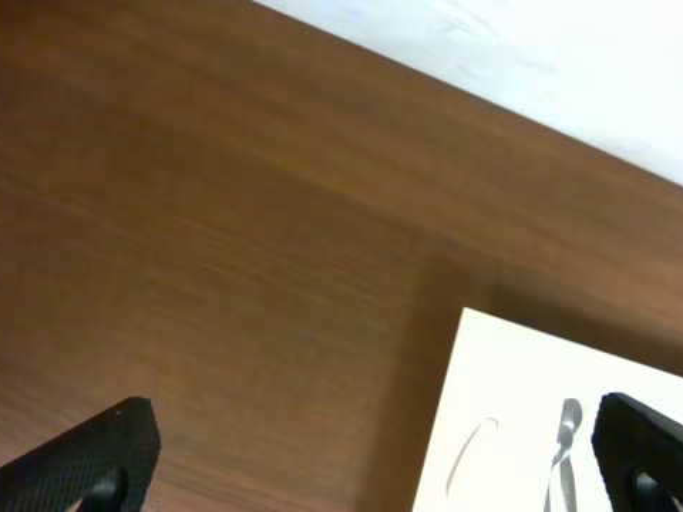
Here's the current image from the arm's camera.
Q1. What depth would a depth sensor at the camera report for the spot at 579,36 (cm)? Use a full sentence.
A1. The z-distance from the camera to the spot at 579,36 is 34.8 cm.

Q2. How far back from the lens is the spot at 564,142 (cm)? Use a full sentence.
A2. The camera is separated from the spot at 564,142 by 45.3 cm.

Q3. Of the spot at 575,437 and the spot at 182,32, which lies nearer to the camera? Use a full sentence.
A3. For the spot at 575,437 versus the spot at 182,32, closer to the camera is the spot at 575,437.

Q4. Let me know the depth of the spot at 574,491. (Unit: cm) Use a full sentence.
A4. From where the picture was taken, the spot at 574,491 is about 37.7 cm away.

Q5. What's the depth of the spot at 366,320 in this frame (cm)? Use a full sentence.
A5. From the viewpoint of this photo, the spot at 366,320 is 39.8 cm away.

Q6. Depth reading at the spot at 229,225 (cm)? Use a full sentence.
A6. The distance from the camera to the spot at 229,225 is 40.8 cm.

